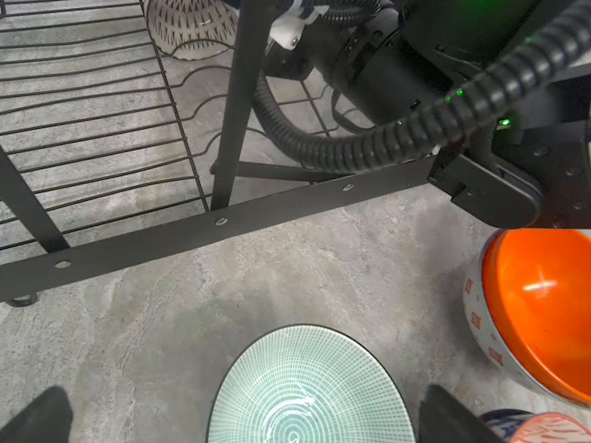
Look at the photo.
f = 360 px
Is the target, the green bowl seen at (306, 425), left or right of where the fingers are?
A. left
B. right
B
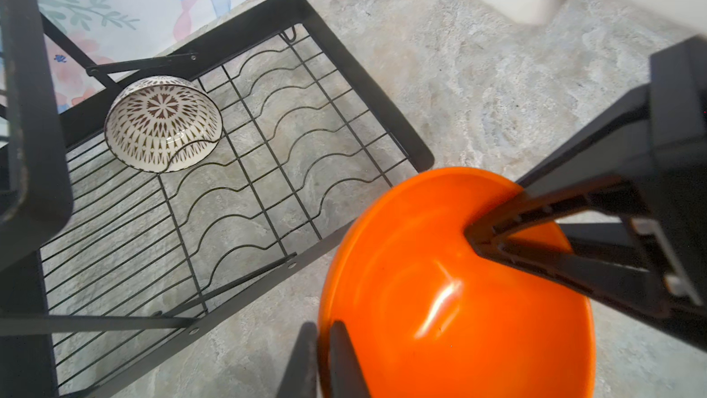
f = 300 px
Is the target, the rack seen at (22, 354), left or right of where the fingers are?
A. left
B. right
A
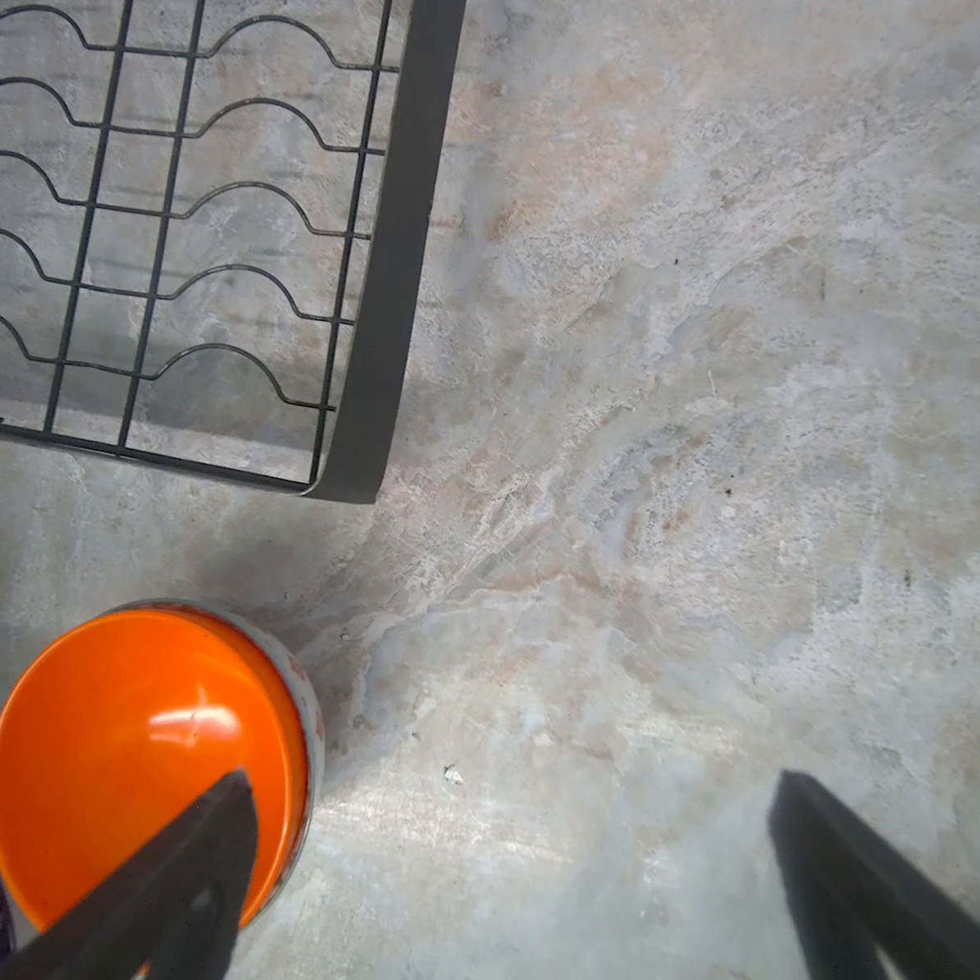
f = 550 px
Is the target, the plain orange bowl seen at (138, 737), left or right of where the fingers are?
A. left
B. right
A
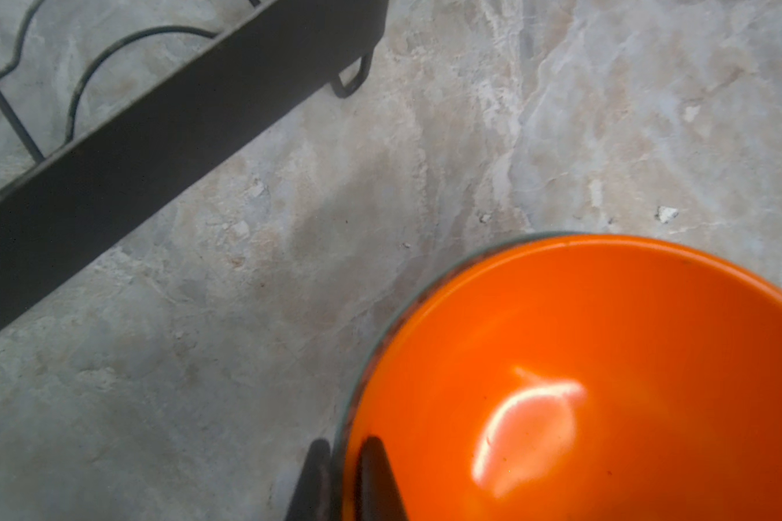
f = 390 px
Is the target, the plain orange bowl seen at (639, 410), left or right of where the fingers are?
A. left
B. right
B
